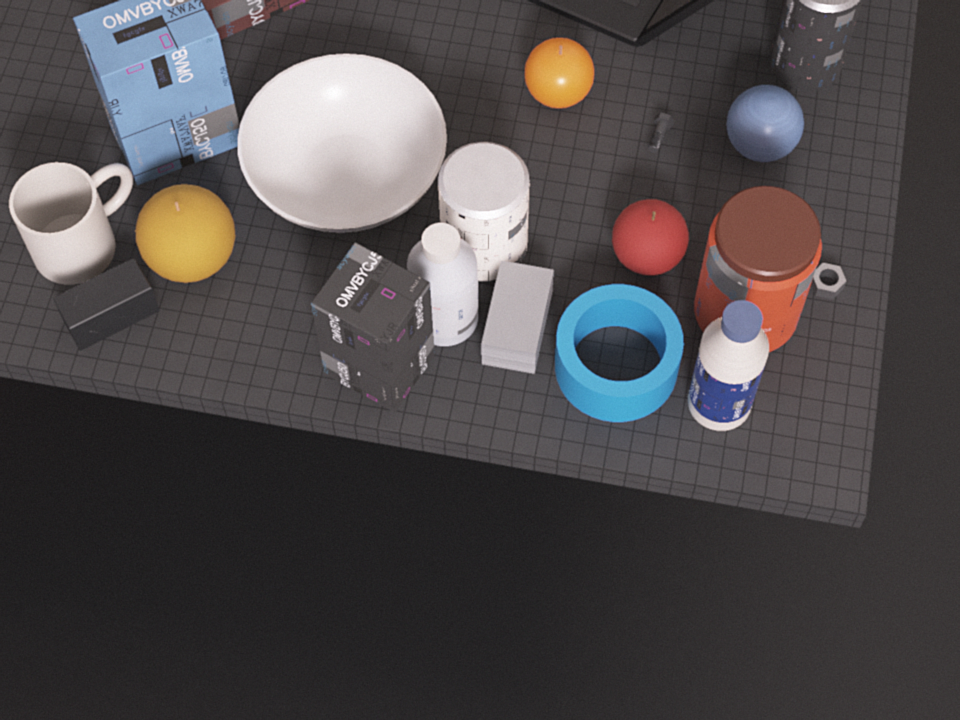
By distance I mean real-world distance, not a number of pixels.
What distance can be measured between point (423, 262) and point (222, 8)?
364mm

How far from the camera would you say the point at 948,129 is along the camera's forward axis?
2.646 meters

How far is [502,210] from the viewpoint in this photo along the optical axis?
1.387 m

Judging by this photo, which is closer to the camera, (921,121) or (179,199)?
(179,199)

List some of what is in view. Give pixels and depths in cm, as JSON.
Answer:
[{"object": "jar", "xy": [760, 259], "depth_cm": 133.3}, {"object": "box", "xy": [161, 82], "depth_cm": 142.3}]

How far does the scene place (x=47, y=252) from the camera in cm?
143.6

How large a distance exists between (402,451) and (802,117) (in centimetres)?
104.7

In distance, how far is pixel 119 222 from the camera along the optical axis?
1.511 m

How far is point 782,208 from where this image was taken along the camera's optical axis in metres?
1.353

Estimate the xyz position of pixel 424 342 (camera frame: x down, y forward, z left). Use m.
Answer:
(-0.014, 1.404, 0.045)

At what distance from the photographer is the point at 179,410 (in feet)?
8.010

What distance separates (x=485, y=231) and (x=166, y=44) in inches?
11.78

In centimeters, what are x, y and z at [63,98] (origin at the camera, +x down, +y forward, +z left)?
(-23.8, 157.0, 37.9)

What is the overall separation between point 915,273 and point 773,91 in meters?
1.116

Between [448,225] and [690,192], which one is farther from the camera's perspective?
[690,192]

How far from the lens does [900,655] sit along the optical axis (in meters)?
2.275

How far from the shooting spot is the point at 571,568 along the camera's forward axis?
7.652ft

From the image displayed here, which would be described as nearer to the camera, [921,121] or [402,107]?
[402,107]
